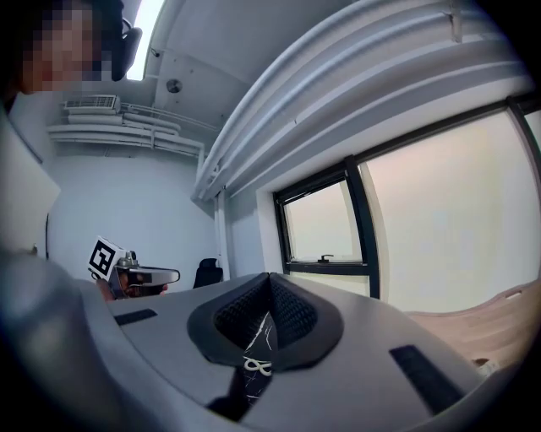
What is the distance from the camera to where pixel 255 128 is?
2.746 ft

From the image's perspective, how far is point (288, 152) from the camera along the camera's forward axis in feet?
3.446

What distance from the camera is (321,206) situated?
1179mm

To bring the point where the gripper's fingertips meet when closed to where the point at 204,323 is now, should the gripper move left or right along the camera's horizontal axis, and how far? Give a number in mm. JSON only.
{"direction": "left", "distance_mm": 21}

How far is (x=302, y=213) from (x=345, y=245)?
1.771ft

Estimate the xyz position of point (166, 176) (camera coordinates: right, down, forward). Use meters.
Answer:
(-1.672, -0.588, 1.665)

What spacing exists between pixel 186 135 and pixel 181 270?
216.4cm

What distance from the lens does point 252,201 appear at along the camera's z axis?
1.474 meters

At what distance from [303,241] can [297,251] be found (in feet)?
0.522

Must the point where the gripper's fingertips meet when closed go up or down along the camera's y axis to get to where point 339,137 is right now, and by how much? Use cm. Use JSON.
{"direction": "up", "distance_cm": 56.2}

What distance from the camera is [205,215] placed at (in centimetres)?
199.8

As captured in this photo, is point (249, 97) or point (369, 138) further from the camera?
point (369, 138)

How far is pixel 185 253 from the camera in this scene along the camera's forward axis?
1638 mm

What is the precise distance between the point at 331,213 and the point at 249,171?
100.4cm

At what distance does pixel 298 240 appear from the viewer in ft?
4.599

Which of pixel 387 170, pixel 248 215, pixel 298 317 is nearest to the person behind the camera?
pixel 298 317

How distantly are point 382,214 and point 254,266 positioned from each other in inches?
53.54

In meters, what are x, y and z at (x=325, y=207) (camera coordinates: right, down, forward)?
(0.512, -0.061, 1.146)

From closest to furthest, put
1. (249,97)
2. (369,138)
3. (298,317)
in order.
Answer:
(298,317) < (249,97) < (369,138)

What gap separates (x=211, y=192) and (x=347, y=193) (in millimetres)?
1687

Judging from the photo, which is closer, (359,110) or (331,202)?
(359,110)

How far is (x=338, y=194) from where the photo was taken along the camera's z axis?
41.32 inches

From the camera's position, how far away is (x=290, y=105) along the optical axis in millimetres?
636

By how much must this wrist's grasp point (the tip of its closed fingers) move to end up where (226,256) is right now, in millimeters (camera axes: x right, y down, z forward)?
(-603, 535, 1562)

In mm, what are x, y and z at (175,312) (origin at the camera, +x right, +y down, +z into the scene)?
(-44, 45, 41)

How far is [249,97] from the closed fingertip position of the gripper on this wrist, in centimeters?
85.8

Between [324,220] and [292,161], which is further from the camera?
[324,220]
